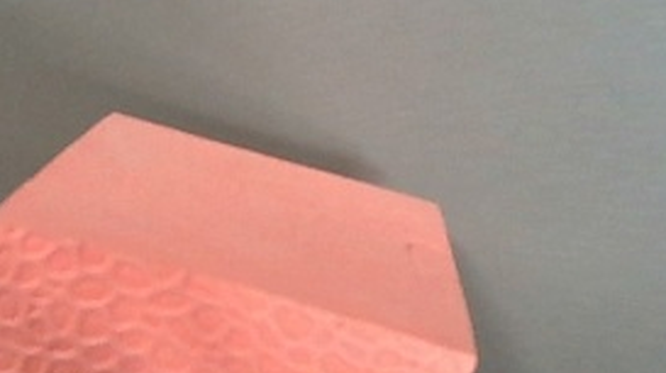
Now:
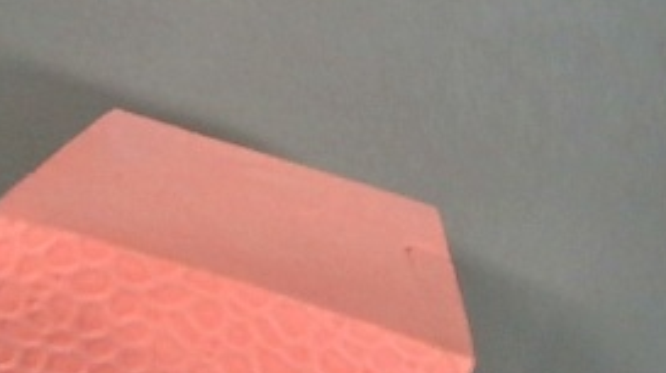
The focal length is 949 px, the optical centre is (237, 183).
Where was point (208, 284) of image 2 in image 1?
moved
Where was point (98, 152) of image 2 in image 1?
moved
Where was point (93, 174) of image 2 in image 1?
moved
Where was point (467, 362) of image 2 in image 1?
moved
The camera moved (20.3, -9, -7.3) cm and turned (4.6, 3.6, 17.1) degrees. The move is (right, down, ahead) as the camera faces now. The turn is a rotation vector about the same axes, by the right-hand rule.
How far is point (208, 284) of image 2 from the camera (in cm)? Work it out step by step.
In image 1: it moved, so can't triangulate
Depth by eye ~ 10.4 cm
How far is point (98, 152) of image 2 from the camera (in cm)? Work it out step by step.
In image 1: it moved, so can't triangulate
Depth by eye ~ 13.8 cm
